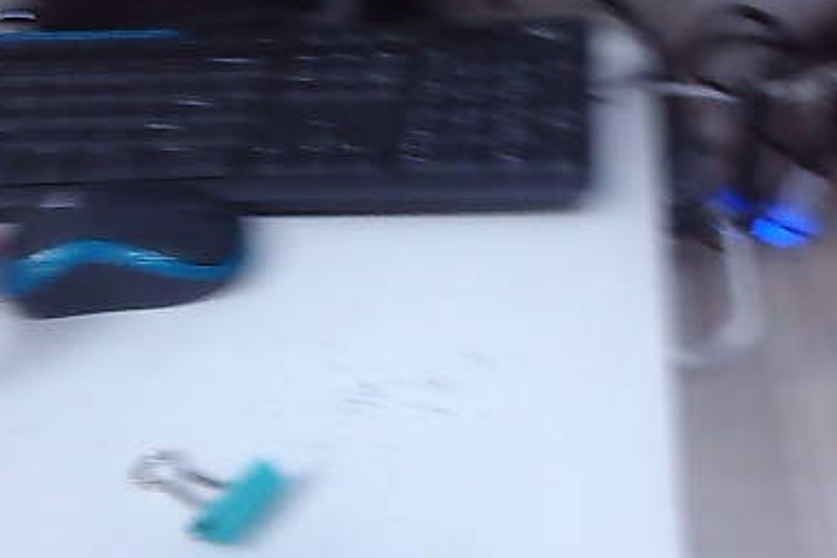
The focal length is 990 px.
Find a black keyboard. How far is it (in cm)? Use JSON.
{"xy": [312, 116], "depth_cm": 44.5}
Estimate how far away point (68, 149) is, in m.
0.443
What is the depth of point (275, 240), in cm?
40.9
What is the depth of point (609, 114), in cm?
47.6
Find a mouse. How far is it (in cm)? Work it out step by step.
Pixel: (110, 247)
Edges: (113, 186), (123, 307)
Apparent span = √((123 - 113)² + (307 - 186)²) = 121 px
True span ≈ 4.7 cm
Distance from the camera = focal length · true span / apparent span = 990 · 4.7 / 121 = 38.5 cm
